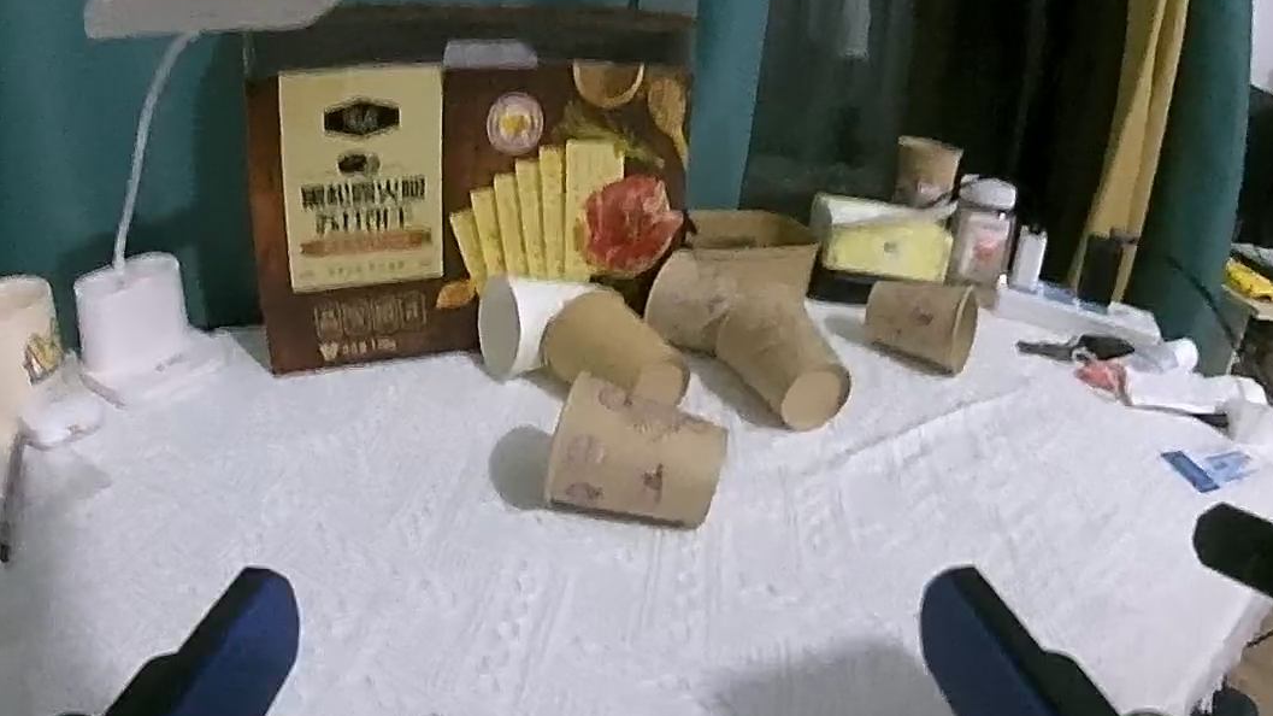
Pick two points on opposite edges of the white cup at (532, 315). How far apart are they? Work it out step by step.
True span ≈ 6.3 cm
Opposite edges: (527, 371), (536, 279)
Apparent span = sqrt((536 - 527)^2 + (371 - 279)^2) = 92 px
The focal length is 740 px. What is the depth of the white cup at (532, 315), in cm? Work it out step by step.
Depth = focal length * true span / apparent span = 740 * 6.3 / 92 = 50.7 cm
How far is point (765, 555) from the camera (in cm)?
36.8
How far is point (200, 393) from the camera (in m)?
0.463
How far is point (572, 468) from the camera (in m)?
0.361
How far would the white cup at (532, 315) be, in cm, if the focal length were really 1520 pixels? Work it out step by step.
Depth = focal length * true span / apparent span = 1520 * 6.3 / 92 = 104.1 cm
